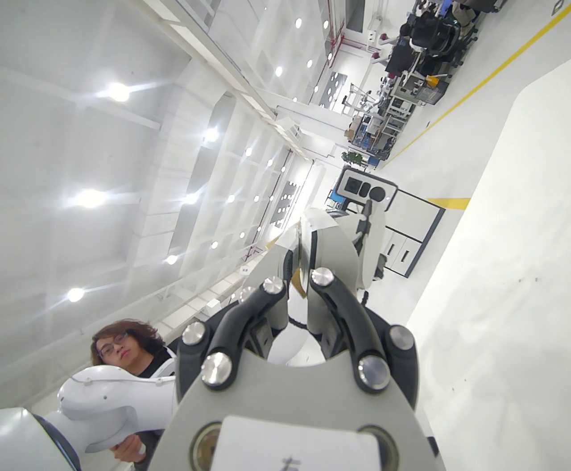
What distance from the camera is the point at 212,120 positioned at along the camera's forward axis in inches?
171.99

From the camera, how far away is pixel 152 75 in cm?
299.1

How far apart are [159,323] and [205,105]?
5250mm

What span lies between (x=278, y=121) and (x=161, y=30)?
10.581ft

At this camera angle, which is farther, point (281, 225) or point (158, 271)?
point (281, 225)

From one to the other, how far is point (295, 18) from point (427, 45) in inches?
125.15

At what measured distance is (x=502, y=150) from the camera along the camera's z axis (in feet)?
1.250

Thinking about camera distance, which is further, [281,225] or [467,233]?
[281,225]

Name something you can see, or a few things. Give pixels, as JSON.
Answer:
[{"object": "key", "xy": [295, 286]}]

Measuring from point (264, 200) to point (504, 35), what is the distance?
247.99 inches

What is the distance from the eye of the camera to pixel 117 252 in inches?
145.16

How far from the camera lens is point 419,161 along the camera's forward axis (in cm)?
358.4

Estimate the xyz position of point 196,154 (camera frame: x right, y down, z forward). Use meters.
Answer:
(-1.842, -1.393, 4.172)

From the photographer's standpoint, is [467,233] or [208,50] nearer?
[467,233]

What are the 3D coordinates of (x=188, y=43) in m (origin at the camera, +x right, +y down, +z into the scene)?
(-1.511, -2.706, 2.982)

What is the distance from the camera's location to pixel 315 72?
21.823ft

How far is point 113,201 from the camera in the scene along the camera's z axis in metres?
3.268

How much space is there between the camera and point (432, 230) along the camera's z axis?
2.070 m
